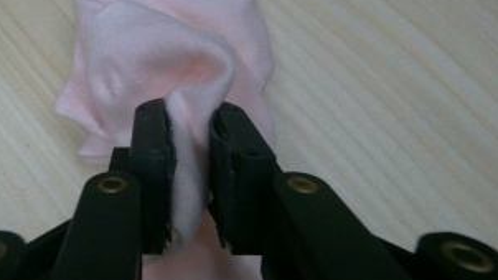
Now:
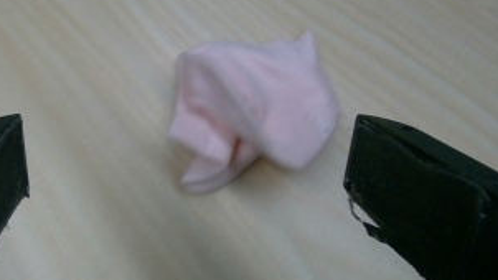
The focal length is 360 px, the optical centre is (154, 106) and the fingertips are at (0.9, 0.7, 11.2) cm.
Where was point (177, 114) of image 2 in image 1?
[71, 75]
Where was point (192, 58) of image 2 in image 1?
[86, 1]
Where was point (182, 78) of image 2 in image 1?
[78, 29]
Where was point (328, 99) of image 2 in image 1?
[259, 52]
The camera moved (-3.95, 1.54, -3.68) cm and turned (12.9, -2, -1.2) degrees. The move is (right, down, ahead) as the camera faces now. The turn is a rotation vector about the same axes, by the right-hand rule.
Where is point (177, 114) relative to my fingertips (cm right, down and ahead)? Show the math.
In image 1: (71, 75)
Lens distortion: small
Without the rotation = (71, 75) rotated by (-12.9, 2, 1.2) degrees = (84, 155)
Parallax in x = 84 - 177 = -93 px
Pixels from centre = 84 - 154 = -70 px
Depth = (focal length * move right - pixels from centre * move ahead) / parallax = (360 * (-3.95) - (-70) * (-3.68)) / (-93) = (-1422 - 257.6) / (-93) = -1679.6 / (-93) = 18.1 cm
Right of the camera = (x - centre x) * depth / focal length = (177 - 154) * 18.1 / 360 = 1.2 cm
Down from the camera = (y - centre y) * depth / focal length = (114 - 106) * 18.1 / 360 = 0.4 cm
Offset = (right, down, depth) - fingertips = (1.2, 0.4, 18.1) - (0.9, 0.7, 11.2) = (0.3, -0.3, 6.9) cm
Would the fingertips close on that exact spot? no
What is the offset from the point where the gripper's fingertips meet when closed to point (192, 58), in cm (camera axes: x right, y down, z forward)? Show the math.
In image 1: (86, 1)
Lens distortion: small
Without the rotation = (86, 1) rotated by (-12.9, 2, 1.2) degrees = (103, 84)
Parallax in x = 103 - 192 = -89 px
Pixels from centre = 103 - 154 = -51 px
Depth = (focal length * move right - pixels from centre * move ahead) / parallax = (360 * (-3.95) - (-51) * (-3.68)) / (-89) = (-1422 - 187.68) / (-89) = -1609.68 / (-89) = 18.1 cm
Right of the camera = (x - centre x) * depth / focal length = (192 - 154) * 18.1 / 360 = 1.9 cm
Down from the camera = (y - centre y) * depth / focal length = (58 - 106) * 18.1 / 360 = -2.4 cm
Offset = (right, down, depth) - fingertips = (1.9, -2.4, 18.1) - (0.9, 0.7, 11.2) = (1.0, -3.1, 6.9) cm
Would the fingertips close on that exact spot? no
